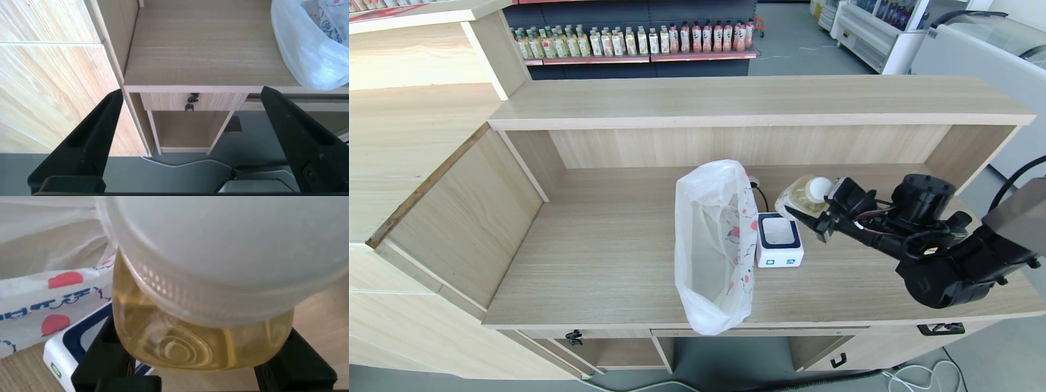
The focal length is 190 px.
### Range to pixel (340, 319)?
Options: 32.7 centimetres | 71.4 centimetres | 155.8 centimetres | 15.0 centimetres
32.7 centimetres

### Tell me the distance from the viewpoint to the blue-topped white box at (79, 346).
Options: 37.6 centimetres | 8.1 centimetres | 17.5 centimetres
17.5 centimetres

### Any idea how far the blue-topped white box at (79, 346) is from pixel (47, 219)?
Options: 9.1 centimetres | 18.6 centimetres | 37.9 centimetres
18.6 centimetres

### Give the depth of pixel (63, 365) relative to the camera.
Options: 10.8 centimetres | 17.4 centimetres
17.4 centimetres

### From pixel (340, 319), how far is pixel (63, 365)?
Options: 21.4 centimetres | 41.8 centimetres
41.8 centimetres

